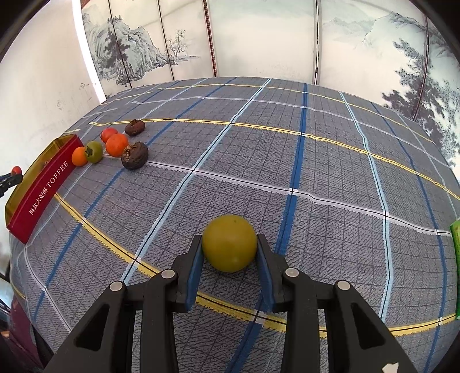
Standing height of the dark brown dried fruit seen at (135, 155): 0.025m
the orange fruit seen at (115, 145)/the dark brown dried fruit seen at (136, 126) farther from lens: the dark brown dried fruit
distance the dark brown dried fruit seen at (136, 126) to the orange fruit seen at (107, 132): 0.060m
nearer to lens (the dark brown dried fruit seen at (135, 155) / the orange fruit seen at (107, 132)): the dark brown dried fruit
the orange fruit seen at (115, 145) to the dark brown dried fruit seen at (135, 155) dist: 0.061m
